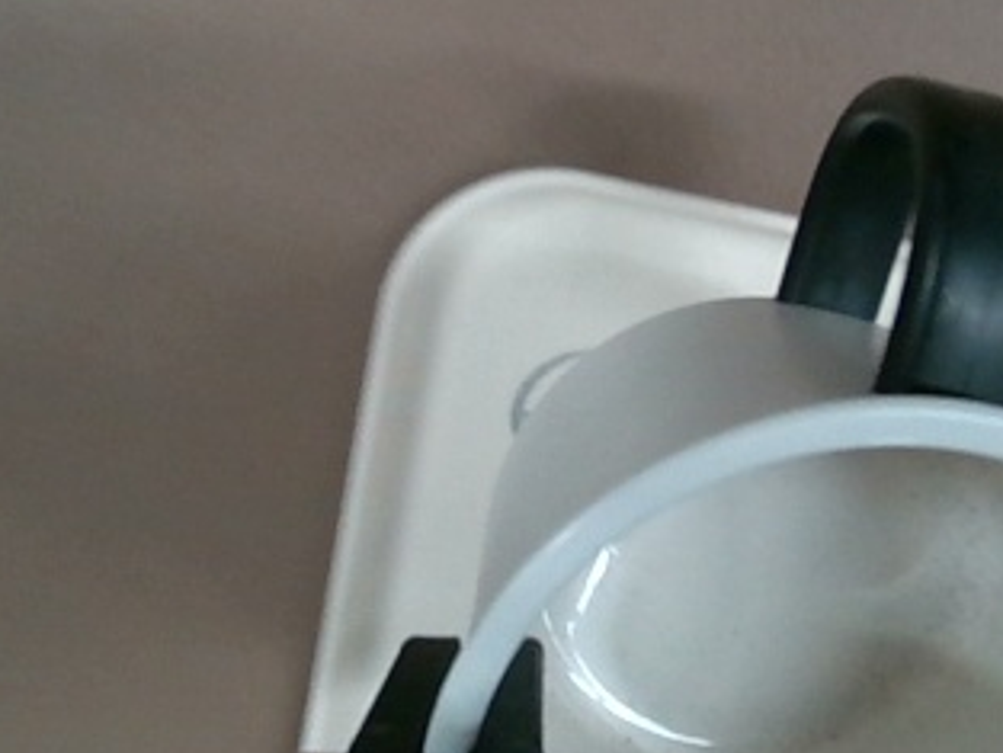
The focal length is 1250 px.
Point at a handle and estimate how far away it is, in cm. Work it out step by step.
Pixel: (953, 161)
Opposite edges: (890, 392), (966, 90)
Apparent size = sqrt((966 - 890)^2 + (392 - 90)^2) = 311 px
Actual size: about 3.1 cm
Depth = focal length * actual size / apparent size = 1250 * 3.1 / 311 = 12.5 cm
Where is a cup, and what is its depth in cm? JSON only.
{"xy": [825, 591], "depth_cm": 17.2}
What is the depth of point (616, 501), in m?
0.112
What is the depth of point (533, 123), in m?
0.250
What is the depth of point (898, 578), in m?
0.170
